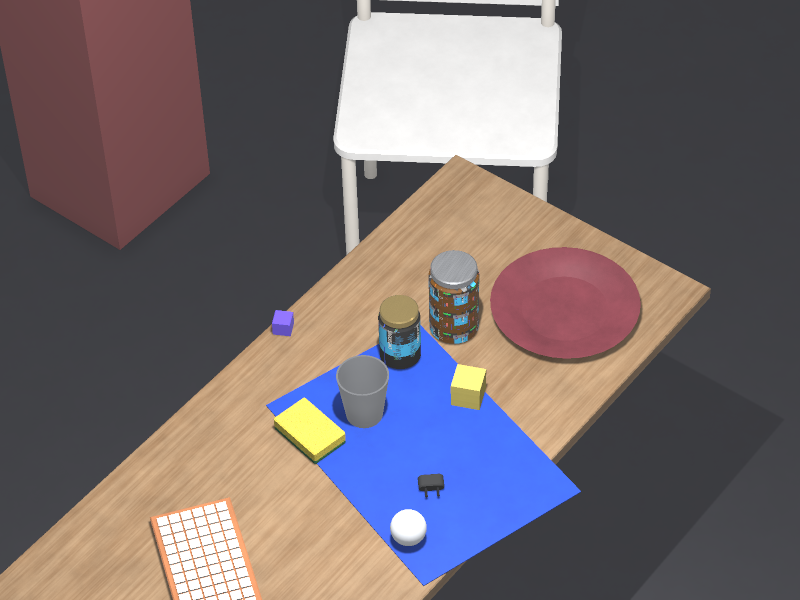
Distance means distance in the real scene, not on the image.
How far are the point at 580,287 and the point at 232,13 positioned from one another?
1.805 m

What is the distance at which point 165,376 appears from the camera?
463.1 cm

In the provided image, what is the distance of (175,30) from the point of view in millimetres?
4659

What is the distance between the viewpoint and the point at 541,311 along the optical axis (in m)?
3.837

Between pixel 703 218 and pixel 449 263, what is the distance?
1.328 m

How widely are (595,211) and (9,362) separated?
130.2 centimetres

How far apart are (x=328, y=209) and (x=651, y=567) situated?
115.5 cm

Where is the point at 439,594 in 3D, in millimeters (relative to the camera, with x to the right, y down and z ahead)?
(75, 555, 4255)

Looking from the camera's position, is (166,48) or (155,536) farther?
(166,48)

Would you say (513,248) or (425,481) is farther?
(513,248)

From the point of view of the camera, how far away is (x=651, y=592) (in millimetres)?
4249

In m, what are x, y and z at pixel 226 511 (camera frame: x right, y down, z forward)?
(-0.273, 0.333, 3.549)

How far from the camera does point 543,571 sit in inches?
168.74

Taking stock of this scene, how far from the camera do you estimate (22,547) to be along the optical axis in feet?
14.265

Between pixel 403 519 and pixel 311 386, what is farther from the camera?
pixel 311 386

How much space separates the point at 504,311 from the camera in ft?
12.548

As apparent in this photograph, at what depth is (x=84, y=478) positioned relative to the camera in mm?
4458

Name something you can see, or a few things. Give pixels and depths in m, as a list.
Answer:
- plate (565,302): 3.849 m
- sponge (309,430): 3.640 m
